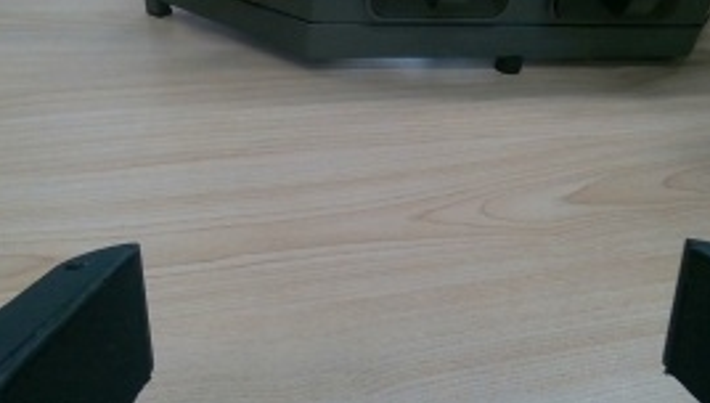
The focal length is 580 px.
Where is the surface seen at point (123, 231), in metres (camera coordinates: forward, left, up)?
(0.235, 0.095, -0.013)

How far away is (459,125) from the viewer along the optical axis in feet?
1.08

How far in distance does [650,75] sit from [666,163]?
121 millimetres

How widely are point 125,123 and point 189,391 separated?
0.18 meters

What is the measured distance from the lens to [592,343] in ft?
0.66

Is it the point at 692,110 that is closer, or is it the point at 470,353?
the point at 470,353

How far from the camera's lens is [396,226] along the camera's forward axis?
24.9 centimetres

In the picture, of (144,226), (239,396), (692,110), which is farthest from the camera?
(692,110)

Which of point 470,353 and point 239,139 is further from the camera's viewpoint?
point 239,139

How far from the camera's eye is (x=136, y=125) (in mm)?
307

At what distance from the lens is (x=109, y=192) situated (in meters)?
0.26

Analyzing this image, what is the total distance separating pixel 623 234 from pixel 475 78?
0.542 feet

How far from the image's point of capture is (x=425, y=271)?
225 mm

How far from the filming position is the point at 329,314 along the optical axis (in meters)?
0.20

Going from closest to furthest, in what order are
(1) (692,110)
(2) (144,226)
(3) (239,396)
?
(3) (239,396) < (2) (144,226) < (1) (692,110)

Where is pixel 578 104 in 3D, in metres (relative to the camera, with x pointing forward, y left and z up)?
(0.358, -0.138, 0.059)

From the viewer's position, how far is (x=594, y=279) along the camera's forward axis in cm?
22.8

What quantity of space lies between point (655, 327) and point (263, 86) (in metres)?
0.25

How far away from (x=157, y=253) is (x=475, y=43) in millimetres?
255

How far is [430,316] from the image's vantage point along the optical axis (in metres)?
0.21

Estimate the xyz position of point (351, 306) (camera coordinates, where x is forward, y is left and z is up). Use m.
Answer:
(0.207, 0.002, -0.038)

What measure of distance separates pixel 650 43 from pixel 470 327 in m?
0.31

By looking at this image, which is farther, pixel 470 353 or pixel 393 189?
pixel 393 189
